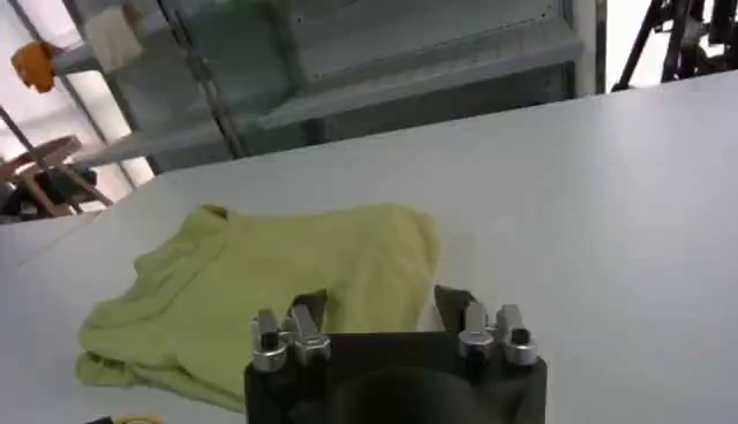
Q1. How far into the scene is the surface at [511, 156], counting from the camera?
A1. 0.365 metres

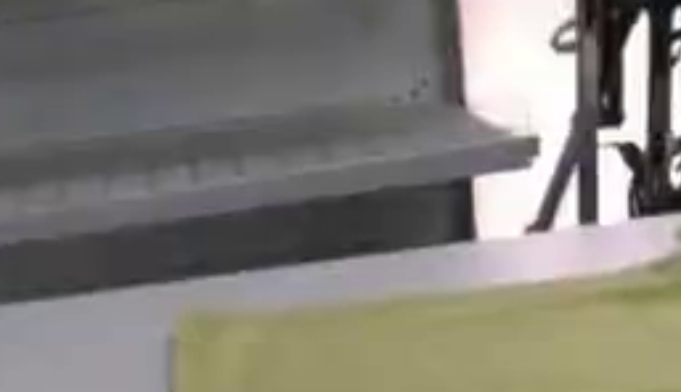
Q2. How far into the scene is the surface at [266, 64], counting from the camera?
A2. 1.381 metres

